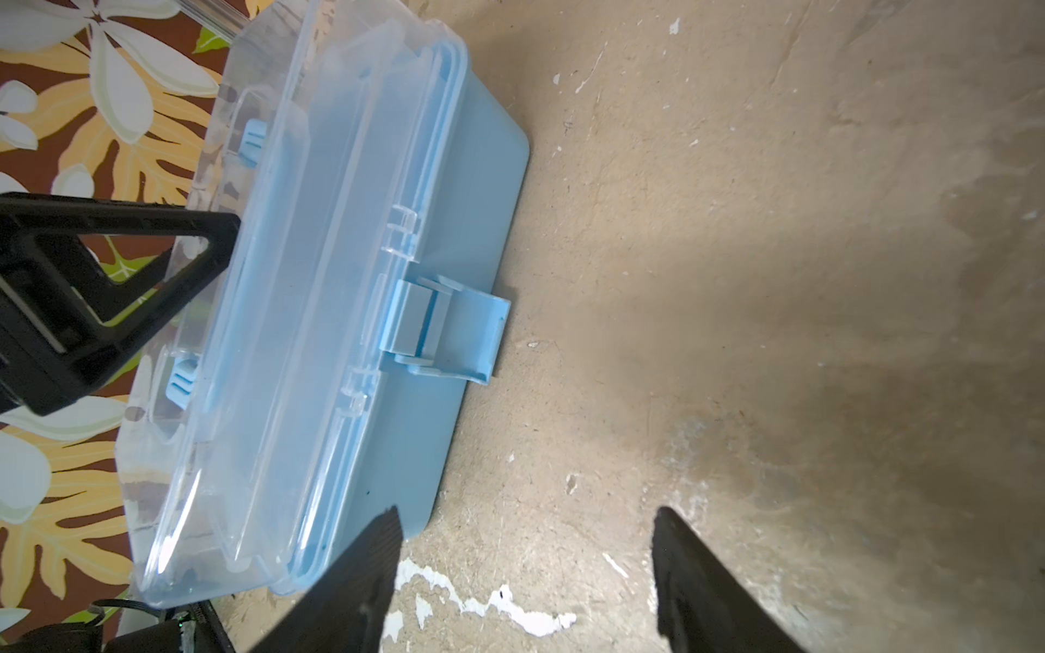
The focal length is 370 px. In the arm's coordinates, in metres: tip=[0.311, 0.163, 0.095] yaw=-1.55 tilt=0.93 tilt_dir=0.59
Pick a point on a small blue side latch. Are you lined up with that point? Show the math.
Small blue side latch: at (446, 333)
Going straight down, the gripper lands at: (637, 495)
Gap right in the picture: about -0.079 m
Gap up in the picture: about 0.072 m
Picture right, in the arm's axes = (cos(yaw), sin(yaw)) = (cos(-1.55), sin(-1.55)) = (0.021, -1.000)
Picture up, in the arm's axes = (-sin(yaw), cos(yaw)) = (1.000, 0.021)
Move = gap right * picture right + gap up * picture up = -0.079 * (0.021, -1.000) + 0.072 * (1.000, 0.021) = (0.070, 0.081) m
Goal = tip + move = (0.311, 0.163) + (0.070, 0.081) = (0.381, 0.244) m
Distance to move = sqrt(0.070^2 + 0.081^2) = 0.107 m
Lined up (within 0.02 m)? 0.107 >= 0.02, so no
